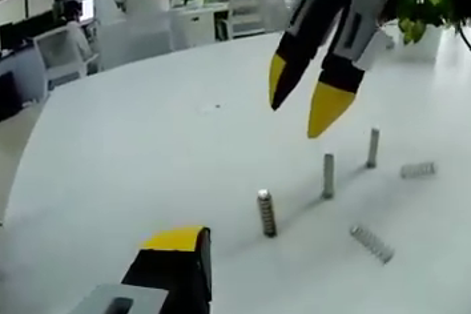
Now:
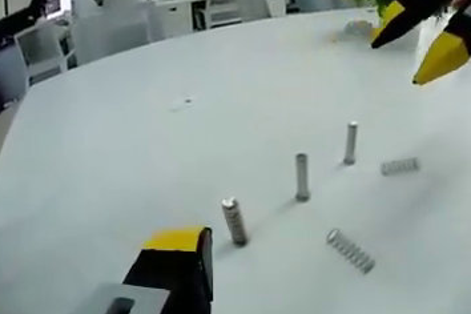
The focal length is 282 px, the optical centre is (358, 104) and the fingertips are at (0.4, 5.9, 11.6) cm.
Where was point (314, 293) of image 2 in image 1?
[337, 281]
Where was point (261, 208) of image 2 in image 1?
[289, 203]
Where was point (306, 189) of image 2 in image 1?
[331, 187]
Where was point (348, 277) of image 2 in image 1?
[369, 268]
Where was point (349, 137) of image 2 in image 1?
[372, 141]
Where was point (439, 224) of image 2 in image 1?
[453, 222]
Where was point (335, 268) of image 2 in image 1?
[357, 260]
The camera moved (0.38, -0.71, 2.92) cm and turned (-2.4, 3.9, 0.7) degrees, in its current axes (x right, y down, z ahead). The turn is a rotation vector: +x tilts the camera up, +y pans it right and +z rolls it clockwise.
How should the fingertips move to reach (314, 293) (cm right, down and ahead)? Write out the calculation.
In image 1: (337, 281)
Lens distortion: too large to triangulate
Estimated depth ≈ 19.6 cm
Right of the camera ≈ -3.7 cm
Down from the camera ≈ 15.8 cm
Offset = (right, down, depth) - fingertips = (-3.7, 15.8, 19.6) - (0.4, 5.9, 11.6) = (-4.1, 9.9, 8.0) cm
If I closed now, would that point be between the fingertips? no
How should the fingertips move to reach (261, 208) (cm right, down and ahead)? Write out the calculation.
In image 1: (289, 203)
Lens distortion: too large to triangulate
Estimated depth ≈ 27.7 cm
Right of the camera ≈ -10.4 cm
Down from the camera ≈ 11.2 cm
Offset = (right, down, depth) - fingertips = (-10.4, 11.2, 27.7) - (0.4, 5.9, 11.6) = (-10.8, 5.3, 16.1) cm
If I closed now, would that point be between the fingertips? no
